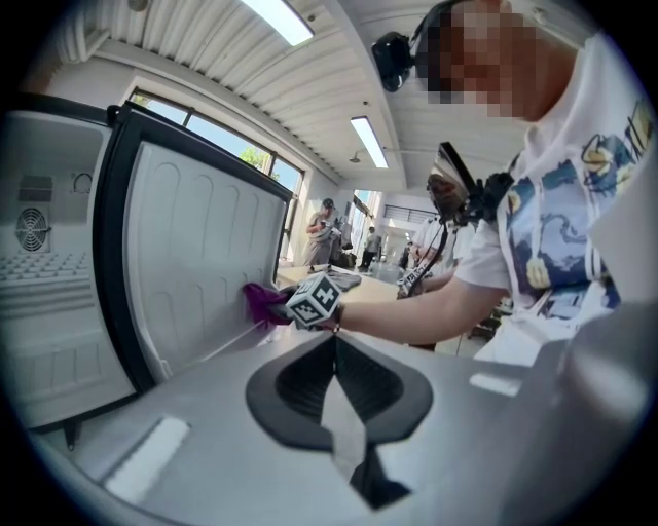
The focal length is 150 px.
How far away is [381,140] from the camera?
1989 mm

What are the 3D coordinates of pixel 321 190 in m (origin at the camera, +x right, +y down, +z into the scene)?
(-0.226, -1.644, 3.558)

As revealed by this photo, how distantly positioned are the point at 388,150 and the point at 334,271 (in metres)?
2.17

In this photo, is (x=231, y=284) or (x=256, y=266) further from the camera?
(x=256, y=266)

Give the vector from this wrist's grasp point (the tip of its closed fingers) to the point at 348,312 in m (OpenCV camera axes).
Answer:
(0.028, 0.059, 0.198)

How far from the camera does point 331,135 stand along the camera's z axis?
2175 mm

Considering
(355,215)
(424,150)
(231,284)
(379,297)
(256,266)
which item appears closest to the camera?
(231,284)

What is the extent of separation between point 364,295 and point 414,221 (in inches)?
138.34

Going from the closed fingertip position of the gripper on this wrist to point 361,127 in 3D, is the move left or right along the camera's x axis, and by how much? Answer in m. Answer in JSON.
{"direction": "right", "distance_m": 0.336}

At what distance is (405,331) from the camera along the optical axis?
268 millimetres

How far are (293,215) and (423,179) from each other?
114.55 inches

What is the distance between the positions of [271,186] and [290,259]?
131.16 inches

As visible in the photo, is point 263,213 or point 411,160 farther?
point 411,160

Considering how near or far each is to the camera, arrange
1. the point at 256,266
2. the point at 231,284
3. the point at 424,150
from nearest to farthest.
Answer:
the point at 231,284 < the point at 256,266 < the point at 424,150

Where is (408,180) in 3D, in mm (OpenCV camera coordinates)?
(1718, -1729, 3001)

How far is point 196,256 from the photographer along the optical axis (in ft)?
0.58

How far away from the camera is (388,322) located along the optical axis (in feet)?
0.92

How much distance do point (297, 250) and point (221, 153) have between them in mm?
3322

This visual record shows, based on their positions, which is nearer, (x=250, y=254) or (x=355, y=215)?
(x=250, y=254)

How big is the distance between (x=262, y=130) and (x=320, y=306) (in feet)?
9.58

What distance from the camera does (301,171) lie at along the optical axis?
3.21 m

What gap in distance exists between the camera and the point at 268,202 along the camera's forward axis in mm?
302

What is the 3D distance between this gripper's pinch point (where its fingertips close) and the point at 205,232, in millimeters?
217

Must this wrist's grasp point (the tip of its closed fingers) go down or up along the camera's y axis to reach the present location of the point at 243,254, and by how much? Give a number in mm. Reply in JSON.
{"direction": "up", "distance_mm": 61}

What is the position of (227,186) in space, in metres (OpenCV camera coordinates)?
(-0.155, -0.109, 0.197)

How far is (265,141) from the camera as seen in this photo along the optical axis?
7.134 ft

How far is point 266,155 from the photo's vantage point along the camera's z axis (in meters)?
2.50
